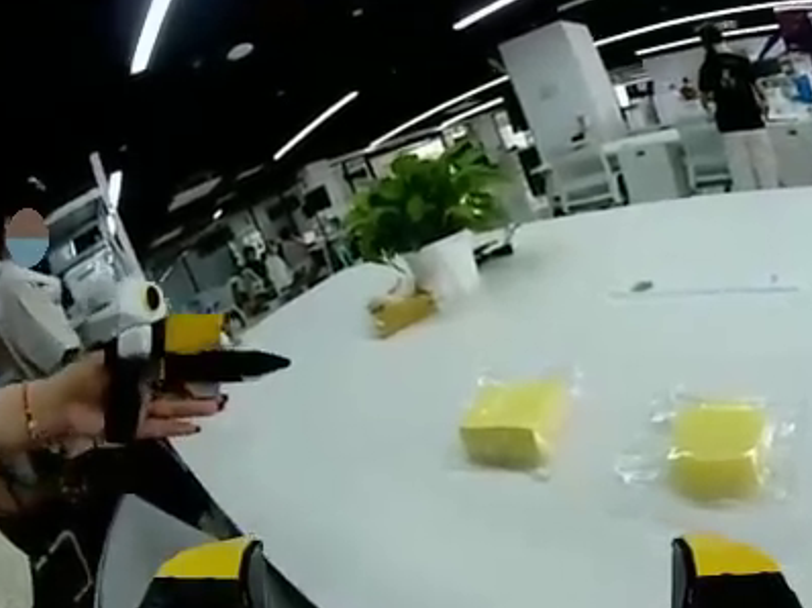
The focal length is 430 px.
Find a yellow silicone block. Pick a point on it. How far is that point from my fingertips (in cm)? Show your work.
Where the fingertips would meet: pixel (502, 531), depth ≈ 12.8 cm
Yellow silicone block: pixel (511, 429), depth ≈ 38.3 cm
Forward = object depth - fingertip depth = 38.3 - 12.8 = 25.5 cm
Right of the fingertips ≈ 2.9 cm
Down from the fingertips ≈ 1.1 cm
Total distance = √(forward² + right² + down²) = √(25.5² + 2.9² + 1.1²) = 25.7 cm
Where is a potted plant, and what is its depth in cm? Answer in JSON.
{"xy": [419, 215], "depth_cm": 75.7}
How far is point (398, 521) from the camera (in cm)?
38.3
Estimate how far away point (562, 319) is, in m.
0.633
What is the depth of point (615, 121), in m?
4.968
